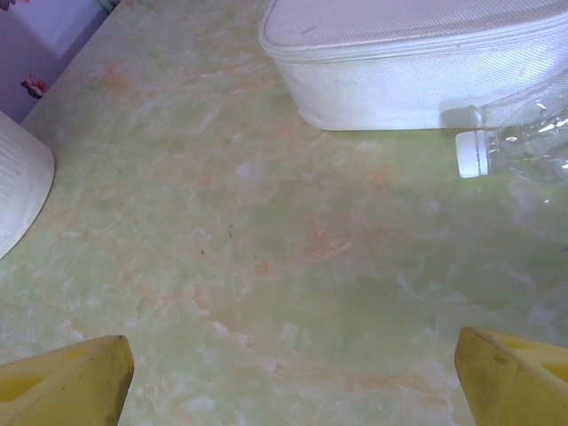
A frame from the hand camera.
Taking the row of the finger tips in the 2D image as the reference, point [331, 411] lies below it.
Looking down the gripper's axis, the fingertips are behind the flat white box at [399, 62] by 18.3 cm.
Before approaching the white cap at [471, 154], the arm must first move 12.3 cm right and 1.1 cm up.
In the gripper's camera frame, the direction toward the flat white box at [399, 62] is up.
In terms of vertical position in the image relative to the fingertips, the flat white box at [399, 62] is further up.
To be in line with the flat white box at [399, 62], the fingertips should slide 7.4 cm right.
